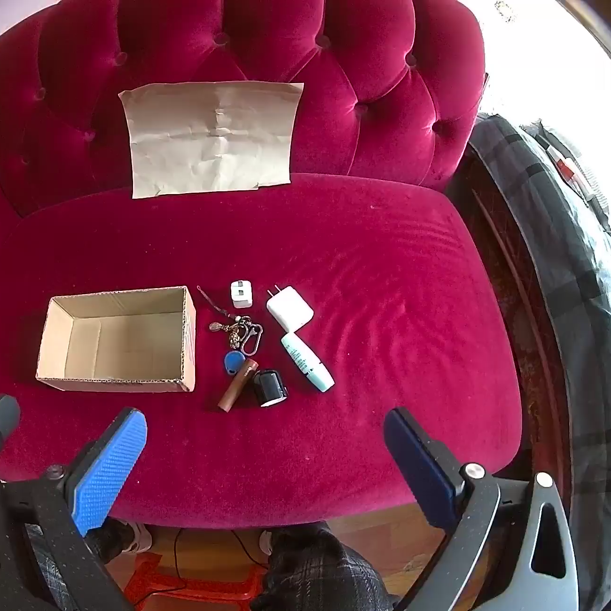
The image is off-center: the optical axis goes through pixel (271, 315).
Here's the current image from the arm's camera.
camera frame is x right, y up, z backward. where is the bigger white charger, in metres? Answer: (0.028, 0.022, -0.373)
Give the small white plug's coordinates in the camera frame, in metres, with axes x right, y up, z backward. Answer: (-0.034, 0.042, -0.373)
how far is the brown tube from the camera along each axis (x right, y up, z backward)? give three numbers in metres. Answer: (-0.037, -0.071, -0.348)
